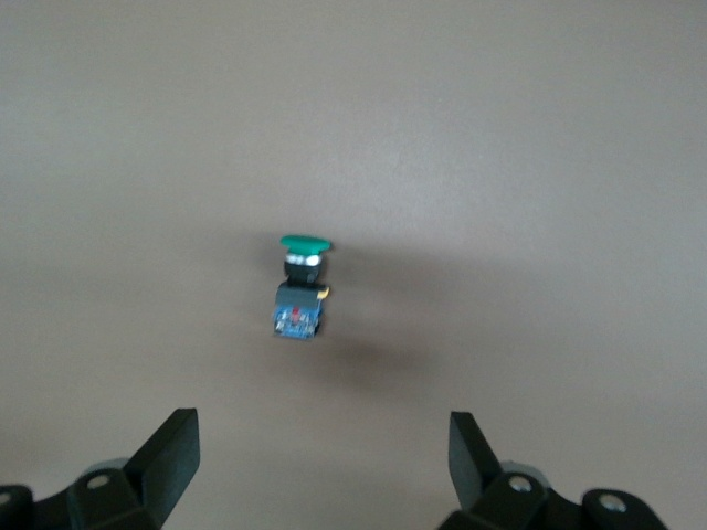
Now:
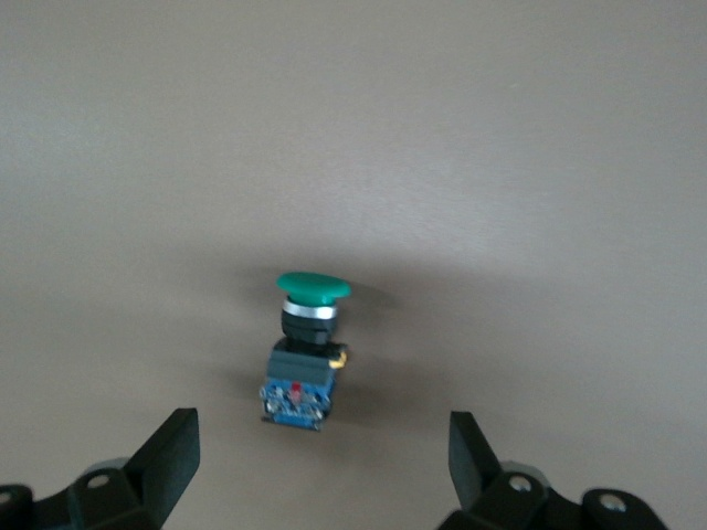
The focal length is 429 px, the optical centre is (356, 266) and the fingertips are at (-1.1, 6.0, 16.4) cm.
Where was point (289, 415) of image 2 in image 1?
[291, 331]
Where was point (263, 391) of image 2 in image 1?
[273, 316]
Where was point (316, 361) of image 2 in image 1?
[309, 293]
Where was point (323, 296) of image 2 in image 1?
[312, 249]
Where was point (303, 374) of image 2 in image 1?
[300, 302]
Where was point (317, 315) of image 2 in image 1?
[308, 262]
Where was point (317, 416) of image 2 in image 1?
[310, 331]
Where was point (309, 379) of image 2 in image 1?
[304, 305]
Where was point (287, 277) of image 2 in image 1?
[287, 238]
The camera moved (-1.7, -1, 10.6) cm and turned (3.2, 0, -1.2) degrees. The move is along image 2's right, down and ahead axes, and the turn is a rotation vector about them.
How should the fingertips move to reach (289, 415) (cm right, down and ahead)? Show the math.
Same point in image 1: (291, 331)
Lens distortion: small
With the camera's turn undone = (291, 331) rotated by (-3.2, 0, 1.2) degrees = (289, 354)
Parallax in y = 354 - 415 = -61 px
Pixels from centre = 354 - 266 = 88 px
Depth = (focal length * move down - pixels from centre * move ahead) / parallax = (429 * (-1) - 88 * 10.6) / (-61) = (-429 - 932.8) / (-61) = -1361.8 / (-61) = 22.3 cm
Right of the camera = (x - centre x) * depth / focal length = (289 - 356) * 22.3 / 429 = -3.5 cm
Down from the camera = (y - centre y) * depth / focal length = (415 - 266) * 22.3 / 429 = 7.7 cm
Offset = (right, down, depth) - fingertips = (-3.5, 7.7, 22.3) - (-1.1, 6.0, 16.4) = (-2.4, 1.7, 5.9) cm
If I closed now, would that point be between the fingertips? no
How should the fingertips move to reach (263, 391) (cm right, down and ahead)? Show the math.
Same point in image 1: (273, 316)
Lens distortion: small
With the camera's turn undone = (273, 316) rotated by (-3.2, 0, 1.2) degrees = (271, 339)
Parallax in y = 339 - 391 = -52 px
Pixels from centre = 339 - 266 = 73 px
Depth = (focal length * move down - pixels from centre * move ahead) / parallax = (429 * (-1) - 73 * 10.6) / (-52) = (-429 - 773.8) / (-52) = -1202.8 / (-52) = 23.1 cm
Right of the camera = (x - centre x) * depth / focal length = (263 - 356) * 23.1 / 429 = -5.0 cm
Down from the camera = (y - centre y) * depth / focal length = (391 - 266) * 23.1 / 429 = 6.7 cm
Offset = (right, down, depth) - fingertips = (-5.0, 6.7, 23.1) - (-1.1, 6.0, 16.4) = (-3.9, 0.7, 6.7) cm
If I closed now, would that point be between the fingertips? no
